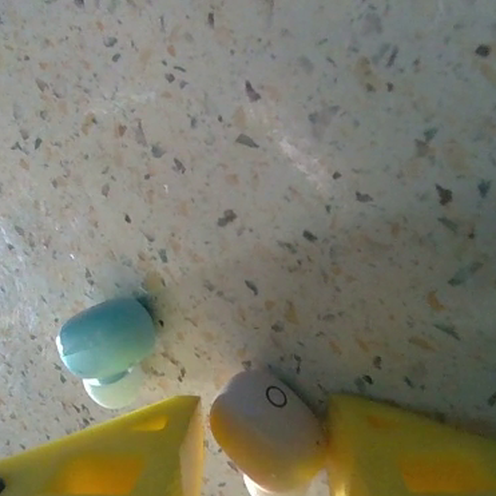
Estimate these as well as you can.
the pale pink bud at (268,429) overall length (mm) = 23
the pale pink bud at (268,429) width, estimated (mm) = 16
